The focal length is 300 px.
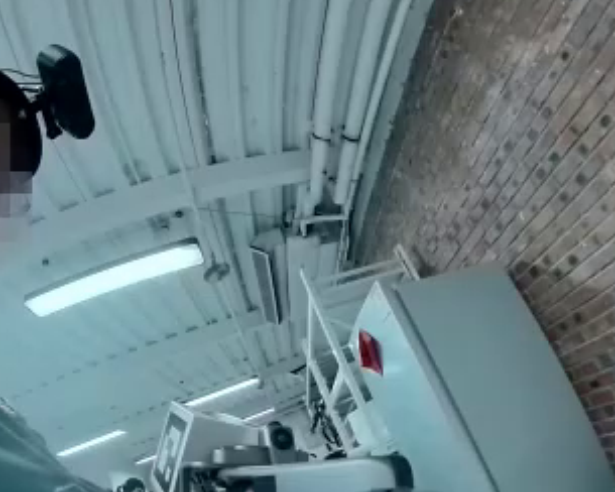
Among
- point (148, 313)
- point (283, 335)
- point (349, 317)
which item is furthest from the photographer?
point (283, 335)

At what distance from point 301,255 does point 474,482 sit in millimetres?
2119

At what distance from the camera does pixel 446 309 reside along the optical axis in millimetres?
876

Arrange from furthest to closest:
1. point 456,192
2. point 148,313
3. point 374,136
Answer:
point 148,313 → point 374,136 → point 456,192

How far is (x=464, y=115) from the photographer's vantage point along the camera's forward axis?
1204 mm

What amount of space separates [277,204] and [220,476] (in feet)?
8.094

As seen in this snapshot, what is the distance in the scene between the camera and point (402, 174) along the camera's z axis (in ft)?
5.814

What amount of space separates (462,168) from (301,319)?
264.9cm

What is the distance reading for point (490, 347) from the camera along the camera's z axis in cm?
79.8

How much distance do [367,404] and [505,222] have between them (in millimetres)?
986

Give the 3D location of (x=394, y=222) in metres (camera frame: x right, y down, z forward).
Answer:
(0.552, -0.165, 1.970)

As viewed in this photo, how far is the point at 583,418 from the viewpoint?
25.09 inches

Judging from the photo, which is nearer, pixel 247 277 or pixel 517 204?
pixel 517 204

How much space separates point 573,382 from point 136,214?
240.0 centimetres

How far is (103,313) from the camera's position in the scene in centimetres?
269.8

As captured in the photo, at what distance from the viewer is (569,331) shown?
2.589 ft

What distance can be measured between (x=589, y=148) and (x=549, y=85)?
0.256 m

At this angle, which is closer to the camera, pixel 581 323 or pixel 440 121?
pixel 581 323

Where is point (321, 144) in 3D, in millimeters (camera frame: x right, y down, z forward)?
(64, -555, 1721)

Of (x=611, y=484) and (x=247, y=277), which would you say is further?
(x=247, y=277)

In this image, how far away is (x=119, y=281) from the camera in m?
1.919

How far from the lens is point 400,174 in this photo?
1.786 m

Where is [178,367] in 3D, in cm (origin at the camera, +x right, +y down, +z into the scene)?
(-167.0, 141.7, 360.6)
